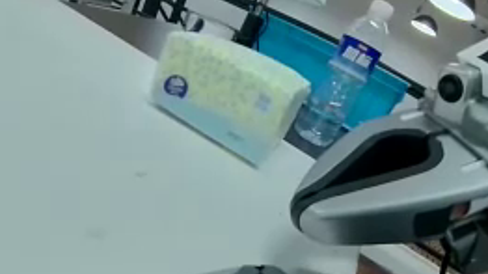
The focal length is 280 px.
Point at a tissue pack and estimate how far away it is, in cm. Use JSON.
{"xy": [218, 86], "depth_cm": 25.2}
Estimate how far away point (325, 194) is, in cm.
13.4
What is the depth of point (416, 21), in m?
4.109
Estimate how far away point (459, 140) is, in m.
0.139
